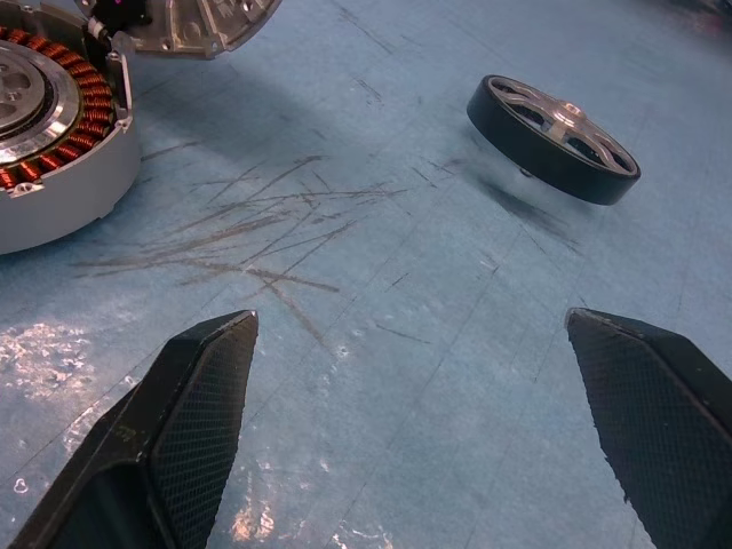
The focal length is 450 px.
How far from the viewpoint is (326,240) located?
0.564 feet

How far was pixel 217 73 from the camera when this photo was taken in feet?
0.684

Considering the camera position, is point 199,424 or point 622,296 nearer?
point 199,424

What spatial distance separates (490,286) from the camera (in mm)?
182

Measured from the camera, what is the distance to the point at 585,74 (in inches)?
12.99

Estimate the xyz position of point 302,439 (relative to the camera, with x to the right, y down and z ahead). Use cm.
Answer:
(-1.7, 4.8, 13.0)

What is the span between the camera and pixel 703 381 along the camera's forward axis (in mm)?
66

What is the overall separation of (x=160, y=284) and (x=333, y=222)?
6.7 centimetres

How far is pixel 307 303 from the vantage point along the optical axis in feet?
0.508

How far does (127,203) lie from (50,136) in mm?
32

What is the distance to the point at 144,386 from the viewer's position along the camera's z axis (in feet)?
0.225

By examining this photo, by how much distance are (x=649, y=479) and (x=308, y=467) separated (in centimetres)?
8.4

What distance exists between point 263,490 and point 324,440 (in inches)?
0.83

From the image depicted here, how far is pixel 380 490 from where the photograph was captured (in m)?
0.128

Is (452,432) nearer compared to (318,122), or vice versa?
(452,432)

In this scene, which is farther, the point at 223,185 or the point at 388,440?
the point at 223,185

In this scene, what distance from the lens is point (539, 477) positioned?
0.469 ft

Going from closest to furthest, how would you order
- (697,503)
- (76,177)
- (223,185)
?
(697,503)
(76,177)
(223,185)

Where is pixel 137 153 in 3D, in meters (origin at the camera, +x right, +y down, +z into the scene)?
(-0.077, -0.042, 0.155)

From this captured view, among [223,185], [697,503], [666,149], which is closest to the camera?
[697,503]

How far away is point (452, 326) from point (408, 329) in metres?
0.018

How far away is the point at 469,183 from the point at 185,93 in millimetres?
134

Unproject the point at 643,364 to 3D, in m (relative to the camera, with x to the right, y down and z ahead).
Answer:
(0.048, 0.015, 0.076)
